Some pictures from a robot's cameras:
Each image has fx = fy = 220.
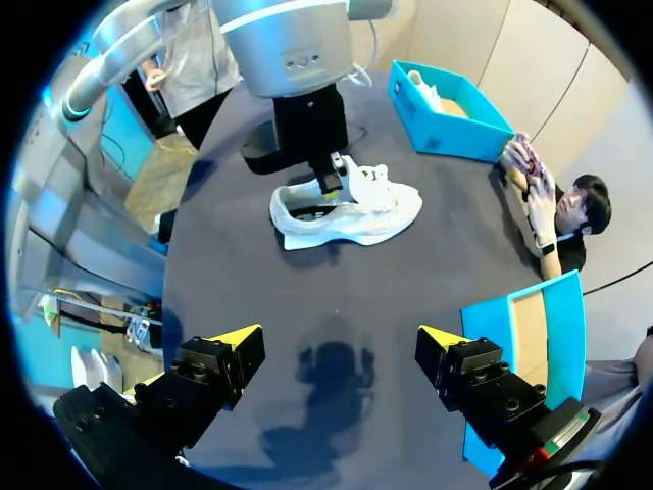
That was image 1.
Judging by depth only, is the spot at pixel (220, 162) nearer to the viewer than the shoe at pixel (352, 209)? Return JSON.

{"answer": false}

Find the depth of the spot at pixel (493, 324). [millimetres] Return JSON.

{"answer_mm": 266}

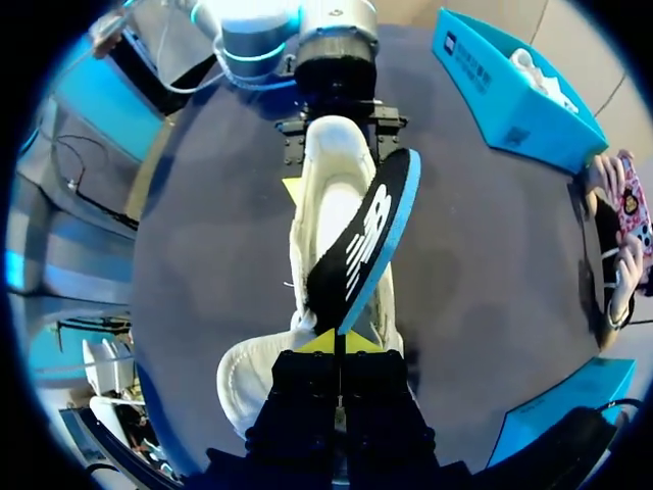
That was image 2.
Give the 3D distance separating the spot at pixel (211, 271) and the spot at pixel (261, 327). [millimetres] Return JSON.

{"answer_mm": 103}

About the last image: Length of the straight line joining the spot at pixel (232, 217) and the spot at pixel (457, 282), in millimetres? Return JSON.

{"answer_mm": 296}

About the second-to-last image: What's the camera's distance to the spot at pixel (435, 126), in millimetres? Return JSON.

{"answer_mm": 419}

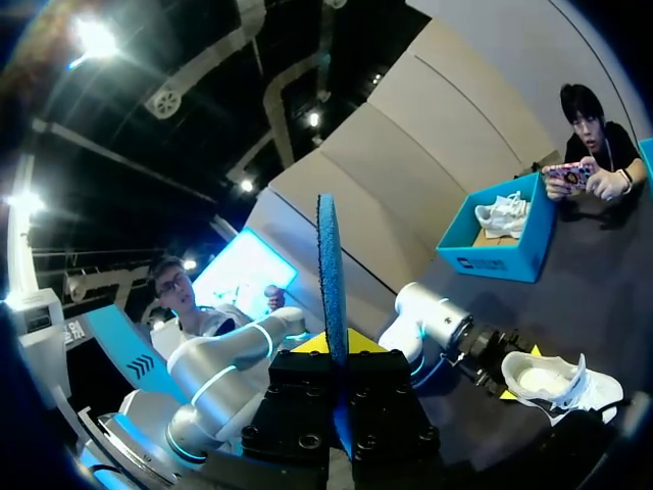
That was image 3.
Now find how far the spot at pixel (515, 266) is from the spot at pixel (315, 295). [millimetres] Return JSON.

{"answer_mm": 1785}

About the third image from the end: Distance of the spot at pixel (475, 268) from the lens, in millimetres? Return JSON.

{"answer_mm": 403}

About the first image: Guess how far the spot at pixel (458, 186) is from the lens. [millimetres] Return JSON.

{"answer_mm": 479}

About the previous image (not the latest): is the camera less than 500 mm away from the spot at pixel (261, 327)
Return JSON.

{"answer": true}

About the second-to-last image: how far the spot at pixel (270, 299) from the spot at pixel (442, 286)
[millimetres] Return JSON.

{"answer_mm": 197}

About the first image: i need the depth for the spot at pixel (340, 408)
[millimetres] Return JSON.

{"answer_mm": 307}

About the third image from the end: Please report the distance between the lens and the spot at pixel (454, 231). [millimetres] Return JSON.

{"answer_mm": 432}

